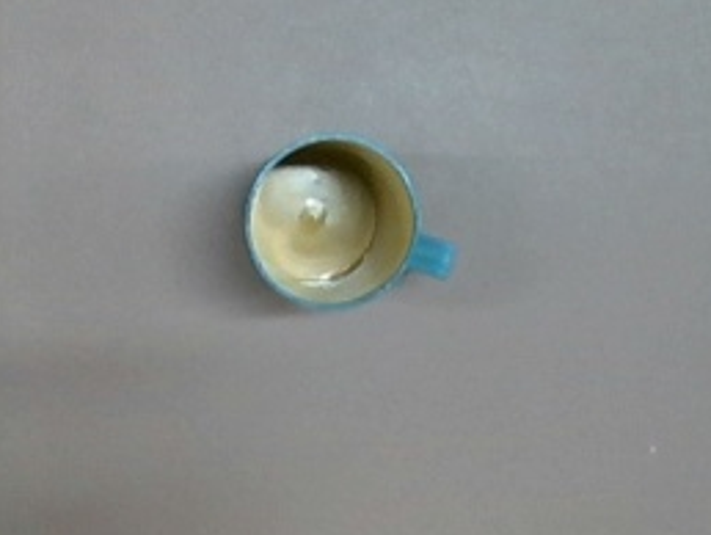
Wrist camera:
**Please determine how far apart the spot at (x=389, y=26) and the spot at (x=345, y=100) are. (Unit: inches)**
1.8in

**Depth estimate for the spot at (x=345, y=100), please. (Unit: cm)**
59.3cm

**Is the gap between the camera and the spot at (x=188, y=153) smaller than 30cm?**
no

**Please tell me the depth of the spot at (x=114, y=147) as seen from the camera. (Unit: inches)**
22.8in

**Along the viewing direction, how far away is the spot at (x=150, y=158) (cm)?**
58.2cm

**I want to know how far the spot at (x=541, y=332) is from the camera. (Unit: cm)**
61.8cm

